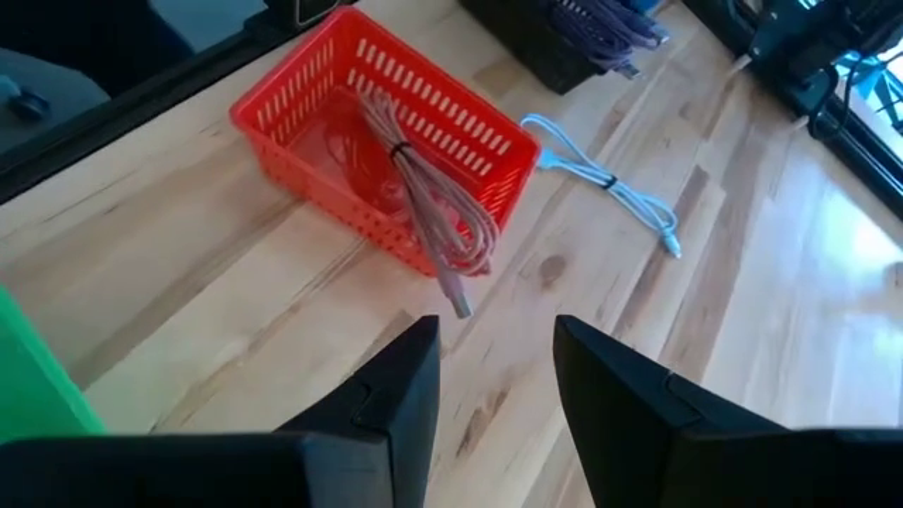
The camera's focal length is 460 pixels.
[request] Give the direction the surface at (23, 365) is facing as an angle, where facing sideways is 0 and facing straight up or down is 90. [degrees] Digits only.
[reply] 47
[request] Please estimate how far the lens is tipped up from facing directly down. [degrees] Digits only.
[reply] 30
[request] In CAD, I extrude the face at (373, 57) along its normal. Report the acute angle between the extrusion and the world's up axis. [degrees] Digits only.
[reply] 80
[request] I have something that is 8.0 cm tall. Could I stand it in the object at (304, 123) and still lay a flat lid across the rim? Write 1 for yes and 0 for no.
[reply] 0
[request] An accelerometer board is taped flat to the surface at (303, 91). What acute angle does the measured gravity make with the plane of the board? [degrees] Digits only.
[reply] 10
